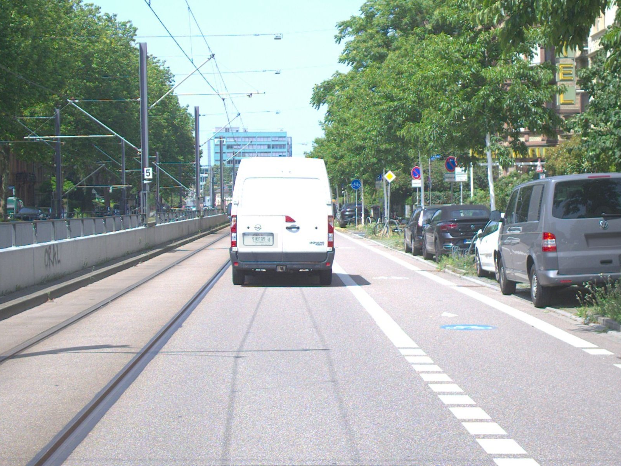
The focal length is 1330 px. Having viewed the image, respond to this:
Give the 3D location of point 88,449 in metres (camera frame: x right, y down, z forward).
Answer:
(-1.44, 1.40, 8.63)

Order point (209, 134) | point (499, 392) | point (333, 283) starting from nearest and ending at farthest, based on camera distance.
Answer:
point (499, 392)
point (333, 283)
point (209, 134)

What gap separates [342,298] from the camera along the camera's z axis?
23.1 m

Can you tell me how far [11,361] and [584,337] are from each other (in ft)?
22.5

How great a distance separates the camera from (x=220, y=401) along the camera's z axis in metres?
10.9

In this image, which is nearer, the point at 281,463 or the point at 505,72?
the point at 281,463

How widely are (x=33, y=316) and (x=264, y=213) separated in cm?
649

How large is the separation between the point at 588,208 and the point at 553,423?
10.1 meters

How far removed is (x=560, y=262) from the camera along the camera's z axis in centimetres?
1947

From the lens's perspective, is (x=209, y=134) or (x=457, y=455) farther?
(x=209, y=134)

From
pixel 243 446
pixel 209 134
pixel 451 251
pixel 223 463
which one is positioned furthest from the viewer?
pixel 209 134

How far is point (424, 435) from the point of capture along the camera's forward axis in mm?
9267

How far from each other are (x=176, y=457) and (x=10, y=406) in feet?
8.49

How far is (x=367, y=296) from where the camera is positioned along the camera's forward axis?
77.4 feet

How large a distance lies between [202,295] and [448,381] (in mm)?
12136

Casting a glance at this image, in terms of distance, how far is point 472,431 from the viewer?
9.38 metres

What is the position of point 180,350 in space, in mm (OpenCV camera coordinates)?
(-1435, 1289, 14647)

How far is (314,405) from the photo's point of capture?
34.9ft

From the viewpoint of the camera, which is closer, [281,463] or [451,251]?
[281,463]

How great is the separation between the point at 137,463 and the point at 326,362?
5440 mm

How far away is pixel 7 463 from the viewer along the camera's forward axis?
26.6 feet

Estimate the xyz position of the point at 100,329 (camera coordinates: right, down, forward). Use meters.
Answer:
(-2.75, 1.25, 17.36)

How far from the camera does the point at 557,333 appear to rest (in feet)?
54.8
